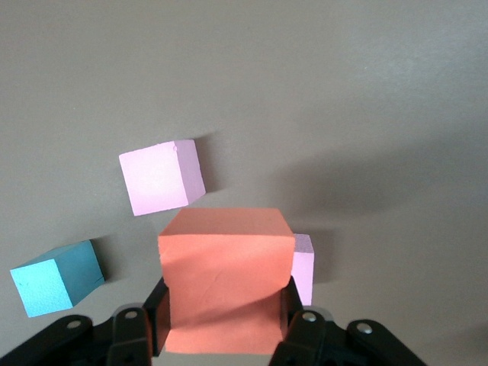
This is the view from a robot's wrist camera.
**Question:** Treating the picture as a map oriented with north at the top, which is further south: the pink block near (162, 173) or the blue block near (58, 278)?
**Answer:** the blue block

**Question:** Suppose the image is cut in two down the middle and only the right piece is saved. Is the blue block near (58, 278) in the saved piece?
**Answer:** no

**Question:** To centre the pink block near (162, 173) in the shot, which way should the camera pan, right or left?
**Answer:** left

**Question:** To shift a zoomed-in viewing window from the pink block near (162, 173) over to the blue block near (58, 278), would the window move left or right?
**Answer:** left

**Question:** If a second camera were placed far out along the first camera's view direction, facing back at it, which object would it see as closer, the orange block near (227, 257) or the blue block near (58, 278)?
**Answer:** the blue block

